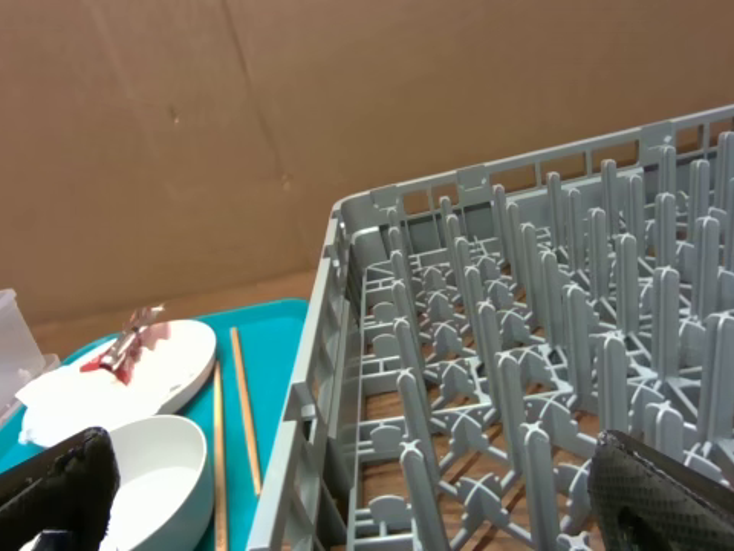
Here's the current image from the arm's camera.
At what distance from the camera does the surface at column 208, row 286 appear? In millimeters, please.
682 mm.

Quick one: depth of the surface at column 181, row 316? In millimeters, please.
627 mm.

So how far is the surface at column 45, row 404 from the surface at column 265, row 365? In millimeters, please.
223 mm.

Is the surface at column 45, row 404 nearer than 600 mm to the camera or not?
Yes.

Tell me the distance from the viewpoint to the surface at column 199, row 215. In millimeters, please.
635 mm.

